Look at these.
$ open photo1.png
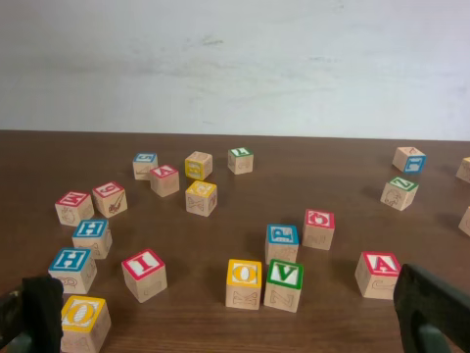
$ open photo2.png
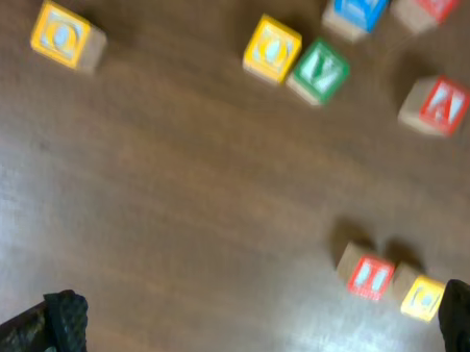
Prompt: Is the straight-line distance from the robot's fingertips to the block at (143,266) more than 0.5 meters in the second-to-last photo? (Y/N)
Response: N

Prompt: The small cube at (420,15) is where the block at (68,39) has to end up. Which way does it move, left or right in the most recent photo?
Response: right

